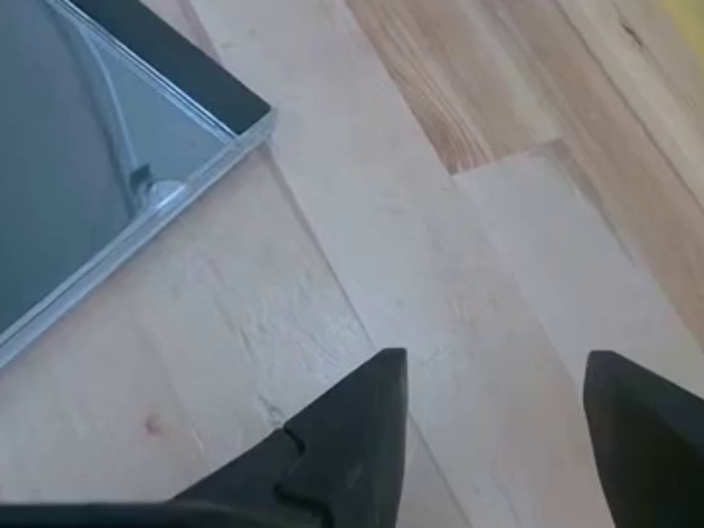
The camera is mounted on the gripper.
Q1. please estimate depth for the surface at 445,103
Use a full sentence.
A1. In camera coordinates, the surface at 445,103 has a depth of 18.8 cm.

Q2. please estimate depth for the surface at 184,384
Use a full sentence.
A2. In camera coordinates, the surface at 184,384 has a depth of 14.0 cm.

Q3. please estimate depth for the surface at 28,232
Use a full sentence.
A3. In camera coordinates, the surface at 28,232 has a depth of 14.3 cm.

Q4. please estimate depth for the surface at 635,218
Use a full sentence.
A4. In camera coordinates, the surface at 635,218 has a depth of 18.7 cm.

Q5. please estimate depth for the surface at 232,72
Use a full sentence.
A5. In camera coordinates, the surface at 232,72 has a depth of 17.4 cm.

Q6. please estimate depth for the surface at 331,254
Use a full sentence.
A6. In camera coordinates, the surface at 331,254 has a depth of 16.0 cm.

